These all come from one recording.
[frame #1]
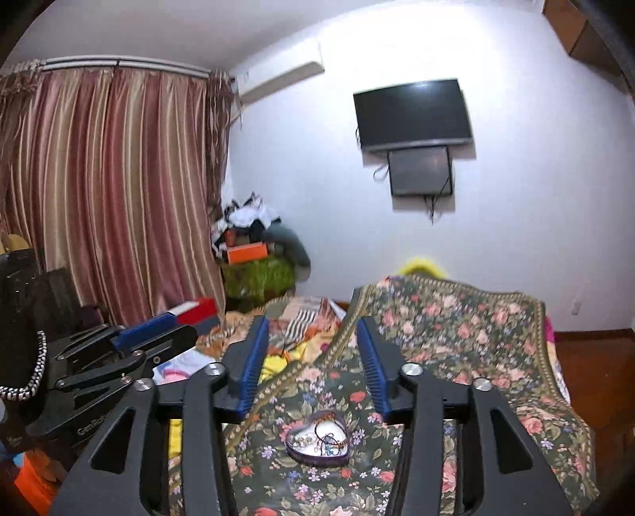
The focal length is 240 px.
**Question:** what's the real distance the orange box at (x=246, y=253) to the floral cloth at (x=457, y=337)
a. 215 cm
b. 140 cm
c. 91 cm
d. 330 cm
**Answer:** b.

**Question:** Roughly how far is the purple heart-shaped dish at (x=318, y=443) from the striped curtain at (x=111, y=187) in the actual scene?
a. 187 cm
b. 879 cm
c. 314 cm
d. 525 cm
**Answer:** a.

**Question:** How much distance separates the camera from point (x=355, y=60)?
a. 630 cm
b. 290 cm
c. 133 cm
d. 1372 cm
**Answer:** c.

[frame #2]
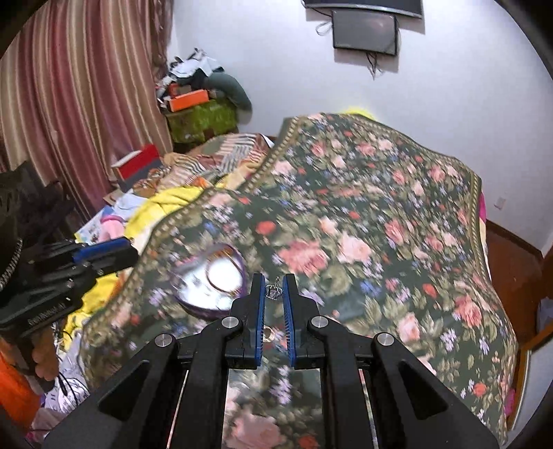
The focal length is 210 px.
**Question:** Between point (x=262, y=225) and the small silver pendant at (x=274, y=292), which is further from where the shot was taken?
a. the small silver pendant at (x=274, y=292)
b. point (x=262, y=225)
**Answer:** b.

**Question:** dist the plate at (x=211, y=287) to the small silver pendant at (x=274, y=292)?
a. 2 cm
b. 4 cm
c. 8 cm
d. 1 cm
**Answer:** c.

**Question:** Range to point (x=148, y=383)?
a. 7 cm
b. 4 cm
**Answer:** b.

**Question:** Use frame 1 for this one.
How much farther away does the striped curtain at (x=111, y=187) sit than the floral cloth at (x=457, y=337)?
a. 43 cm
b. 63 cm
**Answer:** b.

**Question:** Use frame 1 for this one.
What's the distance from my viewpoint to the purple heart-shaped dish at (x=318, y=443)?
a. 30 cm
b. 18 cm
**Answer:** a.

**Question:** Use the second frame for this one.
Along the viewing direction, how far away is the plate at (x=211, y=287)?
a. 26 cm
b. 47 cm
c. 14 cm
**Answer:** a.

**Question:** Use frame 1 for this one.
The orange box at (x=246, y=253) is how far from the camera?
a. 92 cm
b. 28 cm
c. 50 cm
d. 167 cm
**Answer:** d.

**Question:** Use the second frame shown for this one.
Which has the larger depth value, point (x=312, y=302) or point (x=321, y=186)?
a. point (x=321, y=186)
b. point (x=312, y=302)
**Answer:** a.

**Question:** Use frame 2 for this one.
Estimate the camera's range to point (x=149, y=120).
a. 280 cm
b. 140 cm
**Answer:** b.

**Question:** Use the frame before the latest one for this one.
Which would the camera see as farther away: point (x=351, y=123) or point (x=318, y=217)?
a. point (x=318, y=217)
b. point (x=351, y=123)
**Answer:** a.

